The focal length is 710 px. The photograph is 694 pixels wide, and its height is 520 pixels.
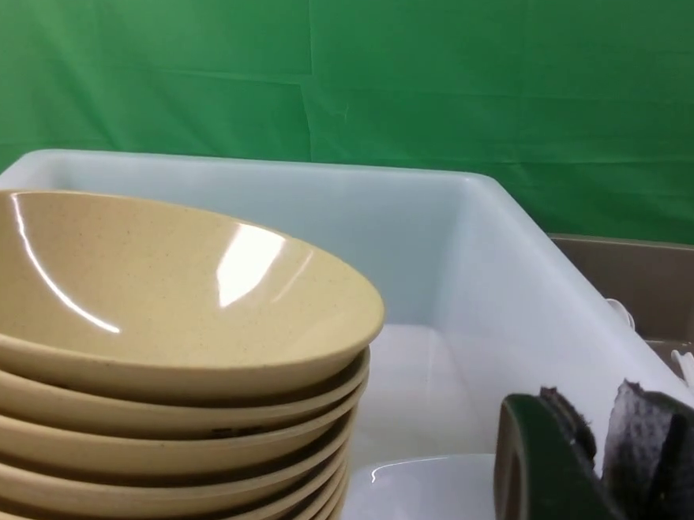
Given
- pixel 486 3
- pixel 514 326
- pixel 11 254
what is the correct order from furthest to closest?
pixel 486 3 > pixel 514 326 > pixel 11 254

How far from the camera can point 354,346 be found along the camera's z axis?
0.289m

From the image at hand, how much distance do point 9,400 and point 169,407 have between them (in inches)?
2.04

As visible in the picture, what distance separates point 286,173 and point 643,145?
0.331 meters

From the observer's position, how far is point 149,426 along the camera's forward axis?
24.1cm

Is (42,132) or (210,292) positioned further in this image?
(42,132)

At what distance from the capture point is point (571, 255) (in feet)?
2.274

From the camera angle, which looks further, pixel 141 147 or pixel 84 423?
pixel 141 147

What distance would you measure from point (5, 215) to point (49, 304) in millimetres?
51

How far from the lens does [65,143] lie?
0.650 m

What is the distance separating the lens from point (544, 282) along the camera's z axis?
476 mm

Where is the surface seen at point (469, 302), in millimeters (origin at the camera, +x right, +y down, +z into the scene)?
(104, 37, 613)

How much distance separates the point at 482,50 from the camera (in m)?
0.631

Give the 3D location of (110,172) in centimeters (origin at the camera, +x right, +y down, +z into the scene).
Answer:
(-20.6, -7.7, 61.7)

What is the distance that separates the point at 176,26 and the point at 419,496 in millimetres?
443

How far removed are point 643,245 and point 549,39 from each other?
0.711 ft

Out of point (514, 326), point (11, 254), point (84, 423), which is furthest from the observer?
point (514, 326)

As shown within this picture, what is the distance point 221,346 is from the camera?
0.389m

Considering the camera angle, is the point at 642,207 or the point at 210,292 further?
the point at 642,207

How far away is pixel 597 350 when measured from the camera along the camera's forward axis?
0.400 m

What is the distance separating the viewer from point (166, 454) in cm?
24.3

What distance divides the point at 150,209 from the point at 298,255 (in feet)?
0.300

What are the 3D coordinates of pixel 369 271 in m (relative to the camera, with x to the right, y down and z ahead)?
(0.021, 0.010, 0.659)
